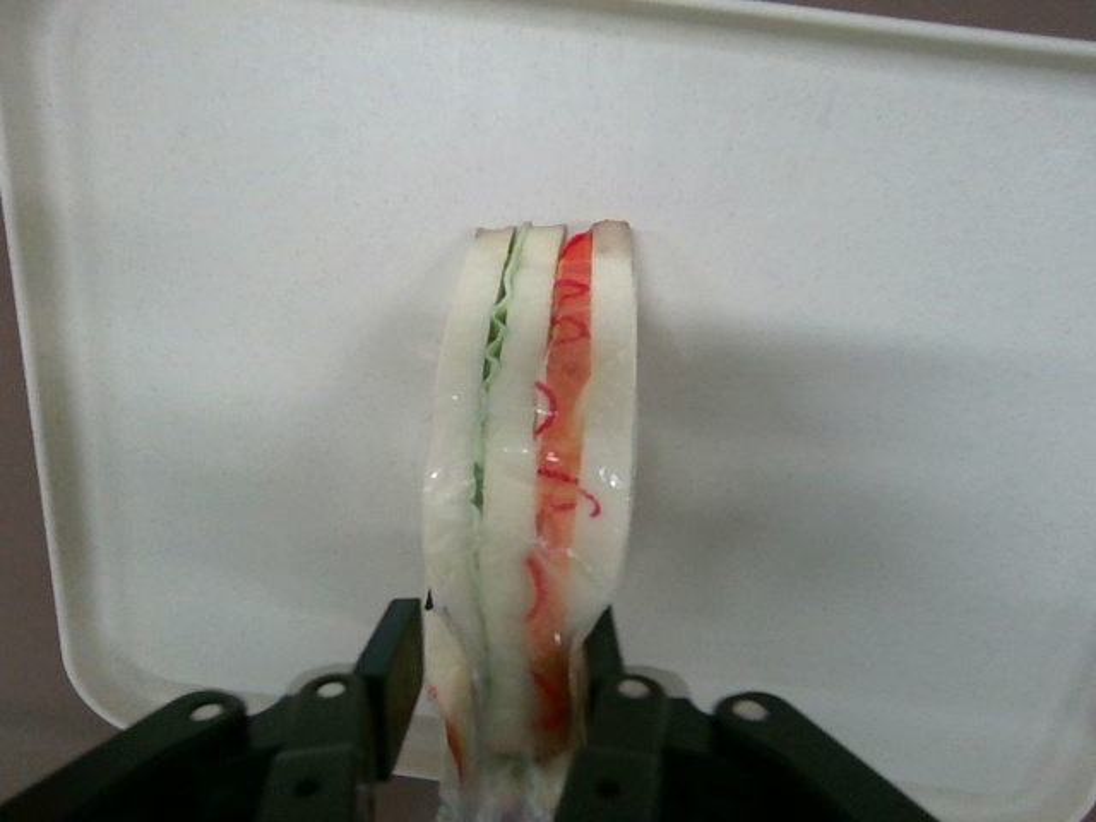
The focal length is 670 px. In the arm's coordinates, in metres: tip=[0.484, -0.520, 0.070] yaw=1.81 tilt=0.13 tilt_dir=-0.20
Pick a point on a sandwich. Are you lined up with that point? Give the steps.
Sandwich: pixel (531, 495)
Going straight down, the gripper lands at: (503, 632)
Error right in the image ≈ 0.009 m
Error up in the image ≈ 0.041 m
Image right, in the arm's axes = (cos(yaw), sin(yaw)) = (cos(1.81), sin(1.81)) = (-0.237, 0.972)
Image up, in the arm's axes = (-sin(yaw), cos(yaw)) = (-0.972, -0.237)
Move = error right · image right + error up · image up = 0.009 · (-0.237, 0.972) + 0.041 · (-0.972, -0.237) = (-0.042, -0.001) m
Target = tip + move = (0.484, -0.520) + (-0.042, -0.001) = (0.442, -0.521) m
Distance to move = √((-0.042)² + (-0.001)²) = 0.042 m
Lined up (within 0.02 m)? 0.042 ≥ 0.02, so no
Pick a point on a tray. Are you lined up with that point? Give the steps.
Tray: pixel (891, 257)
Going straight down, the gripper lands at: (503, 632)
Error right in the image ≈ 0.110 m
Error up in the image ≈ 0.086 m
Image right, in the arm's axes = (cos(yaw), sin(yaw)) = (cos(1.81), sin(1.81)) = (-0.237, 0.972)
Image up, in the arm's axes = (-sin(yaw), cos(yaw)) = (-0.972, -0.237)
Move = error right · image right + error up · image up = 0.110 · (-0.237, 0.972) + 0.086 · (-0.972, -0.237) = (-0.110, 0.087) m
Target = tip + move = (0.484, -0.520) + (-0.110, 0.087) = (0.374, -0.433) m
Distance to move = √((-0.110)² + 0.087²) = 0.140 m
Lined up (within 0.02 m)? 0.140 ≥ 0.02, so no
